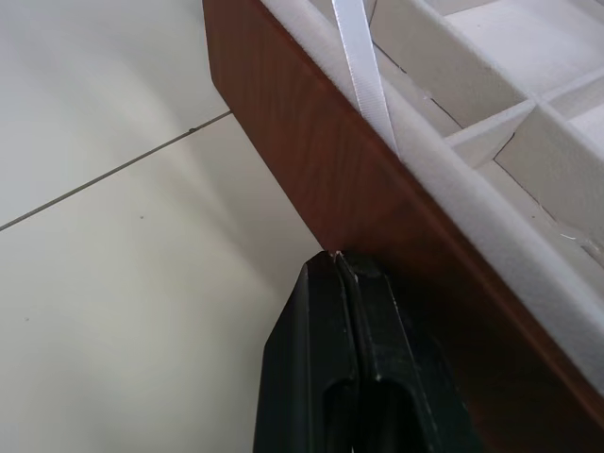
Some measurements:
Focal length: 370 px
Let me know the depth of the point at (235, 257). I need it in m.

approximately 0.125 meters

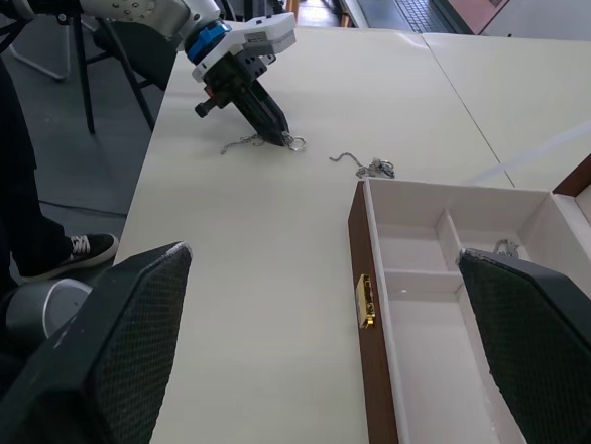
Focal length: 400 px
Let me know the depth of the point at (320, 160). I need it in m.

approximately 0.423 meters

